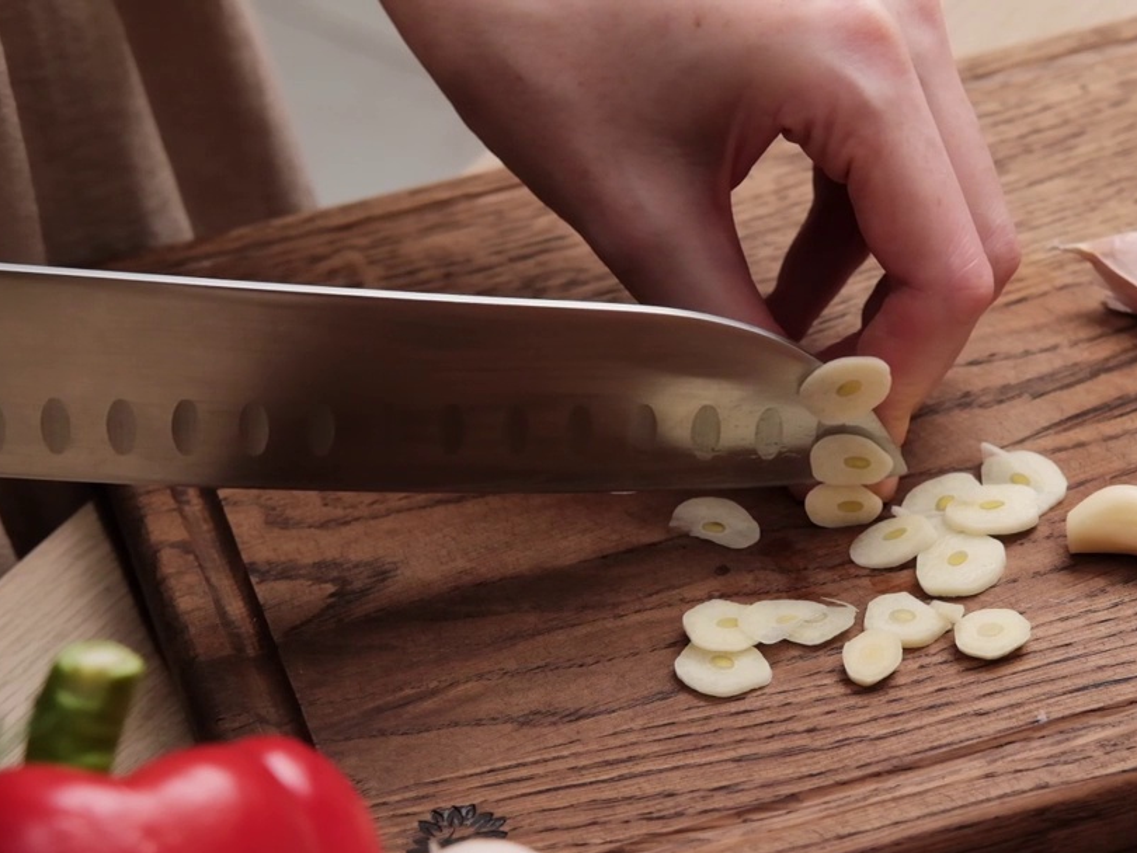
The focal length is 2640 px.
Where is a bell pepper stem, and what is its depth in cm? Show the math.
Position in the image: (83, 704)
Opposite edges: (52, 762), (117, 644)
Span in pixels = √((117 − 52)² + (762 − 644)²) = 135 px
True span ≈ 2.3 cm
Depth = focal length × true span ÷ span in pixels = 2640 × 2.3 ÷ 135 = 45.0 cm
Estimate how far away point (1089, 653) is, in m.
0.664
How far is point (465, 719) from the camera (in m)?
0.658
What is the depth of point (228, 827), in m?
0.452
